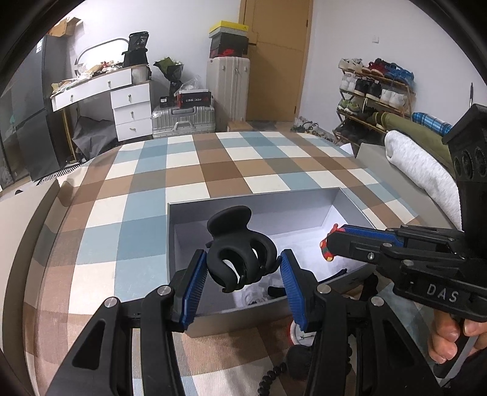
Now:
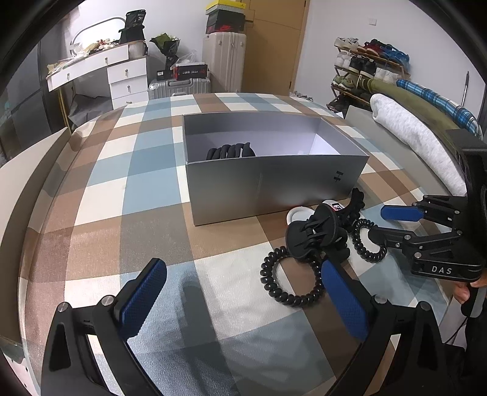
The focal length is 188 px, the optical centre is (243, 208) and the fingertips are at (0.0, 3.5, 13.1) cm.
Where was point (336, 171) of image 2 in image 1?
[351, 279]
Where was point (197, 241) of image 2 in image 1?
[193, 355]
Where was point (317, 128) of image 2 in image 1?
[333, 200]
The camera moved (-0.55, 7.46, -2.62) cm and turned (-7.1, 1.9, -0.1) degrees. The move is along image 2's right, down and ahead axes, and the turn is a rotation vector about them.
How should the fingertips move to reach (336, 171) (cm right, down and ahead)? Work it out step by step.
Same point in image 1: (351, 279)
Lens distortion: too large to triangulate
Depth ≈ 16.1 cm
Right of the camera ≈ 8.8 cm
Down from the camera ≈ -3.5 cm
From the fingertips = (right, down, depth) − fingertips = (8.8, -3.5, 16.1) − (0.0, 3.5, 13.1) = (8.8, -7.0, 3.0) cm
Between the fingers? no
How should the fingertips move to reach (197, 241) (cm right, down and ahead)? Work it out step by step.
Same point in image 1: (193, 355)
Lens distortion: too large to triangulate
Depth ≈ 14.9 cm
Right of the camera ≈ -3.8 cm
Down from the camera ≈ 2.7 cm
From the fingertips = (right, down, depth) − fingertips = (-3.8, 2.7, 14.9) − (0.0, 3.5, 13.1) = (-3.8, -0.8, 1.8) cm
Between the fingers? no
